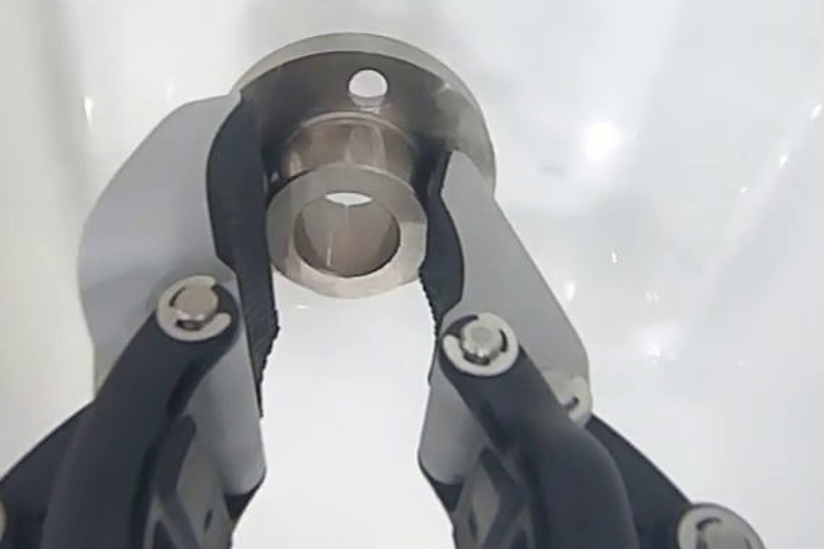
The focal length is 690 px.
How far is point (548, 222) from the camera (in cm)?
17.9
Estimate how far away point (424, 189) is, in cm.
12.7
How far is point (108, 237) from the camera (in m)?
0.102
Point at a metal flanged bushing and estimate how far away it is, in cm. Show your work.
Location: (355, 114)
Edge pixels: (350, 35), (396, 286)
Apparent size = √((396 - 350)² + (286 - 35)²) = 255 px
Physical size ≈ 4.9 cm
Distance = focal length · physical size / apparent size = 690 · 4.9 / 255 = 13.3 cm
